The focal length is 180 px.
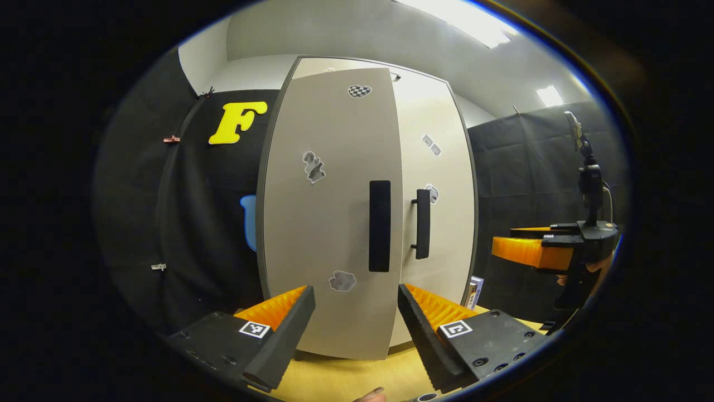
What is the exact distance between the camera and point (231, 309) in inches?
23.75

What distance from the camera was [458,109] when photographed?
439 millimetres

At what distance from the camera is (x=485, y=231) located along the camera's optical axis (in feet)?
3.180

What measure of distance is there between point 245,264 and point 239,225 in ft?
0.707

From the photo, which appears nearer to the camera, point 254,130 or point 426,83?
point 426,83

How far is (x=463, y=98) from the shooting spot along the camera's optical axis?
140.8cm

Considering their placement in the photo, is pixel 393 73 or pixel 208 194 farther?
pixel 208 194

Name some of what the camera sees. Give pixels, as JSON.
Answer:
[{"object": "cabinet", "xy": [357, 212]}]

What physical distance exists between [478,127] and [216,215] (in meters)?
1.715

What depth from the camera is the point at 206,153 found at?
2.051ft

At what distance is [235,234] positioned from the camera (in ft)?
2.255

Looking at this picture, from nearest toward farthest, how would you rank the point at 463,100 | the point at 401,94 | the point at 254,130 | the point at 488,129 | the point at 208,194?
1. the point at 401,94
2. the point at 208,194
3. the point at 254,130
4. the point at 488,129
5. the point at 463,100

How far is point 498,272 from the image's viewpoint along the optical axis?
81.4 centimetres

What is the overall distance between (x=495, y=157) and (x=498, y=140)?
0.454 ft

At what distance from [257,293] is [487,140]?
1.726 m

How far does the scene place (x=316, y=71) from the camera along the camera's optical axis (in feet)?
1.225

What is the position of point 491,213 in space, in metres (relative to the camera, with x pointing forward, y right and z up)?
(0.941, 0.908, -0.067)

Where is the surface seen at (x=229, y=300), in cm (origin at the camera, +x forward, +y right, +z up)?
(61.4, -64.5, -55.8)
